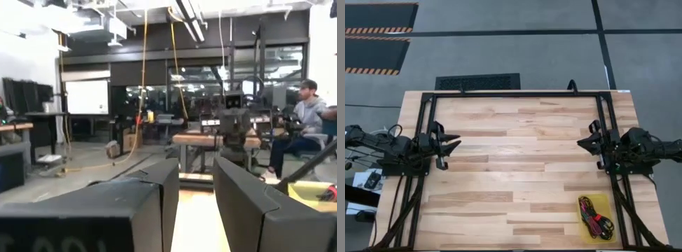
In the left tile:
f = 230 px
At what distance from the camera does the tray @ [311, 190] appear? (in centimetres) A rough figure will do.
62
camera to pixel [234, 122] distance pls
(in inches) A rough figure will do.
22
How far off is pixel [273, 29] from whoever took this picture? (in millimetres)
4438
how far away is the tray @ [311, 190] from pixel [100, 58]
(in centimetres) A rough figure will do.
540
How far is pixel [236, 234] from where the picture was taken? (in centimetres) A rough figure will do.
7
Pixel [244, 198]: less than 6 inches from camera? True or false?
true
